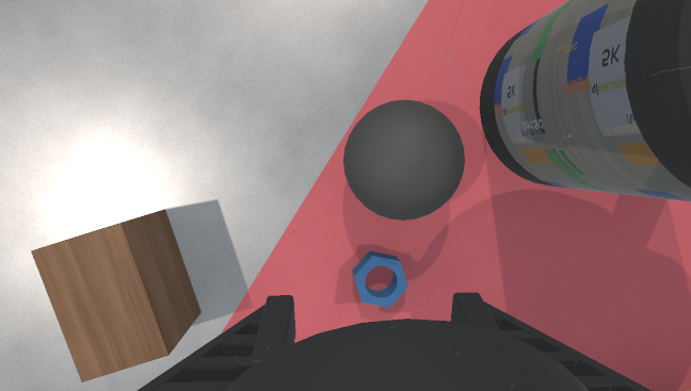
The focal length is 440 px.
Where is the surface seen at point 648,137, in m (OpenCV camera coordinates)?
(0.066, -0.012, 0.097)

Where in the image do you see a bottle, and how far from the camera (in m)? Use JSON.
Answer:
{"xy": [655, 82], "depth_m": 0.089}

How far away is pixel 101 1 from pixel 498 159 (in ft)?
0.553

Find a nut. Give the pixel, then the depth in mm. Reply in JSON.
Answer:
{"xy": [387, 292], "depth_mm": 179}

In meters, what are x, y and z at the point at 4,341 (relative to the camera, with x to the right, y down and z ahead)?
(-0.139, 0.060, 0.177)

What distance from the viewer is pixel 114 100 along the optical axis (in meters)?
0.172

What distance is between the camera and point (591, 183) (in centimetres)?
13.8

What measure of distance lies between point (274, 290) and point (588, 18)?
5.57 inches

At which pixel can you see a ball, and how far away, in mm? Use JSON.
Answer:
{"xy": [403, 160], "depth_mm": 138}

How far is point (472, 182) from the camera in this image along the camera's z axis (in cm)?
18.4

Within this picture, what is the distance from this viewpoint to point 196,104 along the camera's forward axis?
0.174 meters

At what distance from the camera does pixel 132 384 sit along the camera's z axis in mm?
181

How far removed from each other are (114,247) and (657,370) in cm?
22.6

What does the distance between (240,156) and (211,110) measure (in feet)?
0.070

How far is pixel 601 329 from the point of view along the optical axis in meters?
0.193

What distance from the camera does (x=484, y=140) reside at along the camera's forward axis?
0.183 metres

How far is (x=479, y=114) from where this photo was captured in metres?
0.182

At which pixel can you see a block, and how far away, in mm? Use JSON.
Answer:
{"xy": [119, 294], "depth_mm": 138}
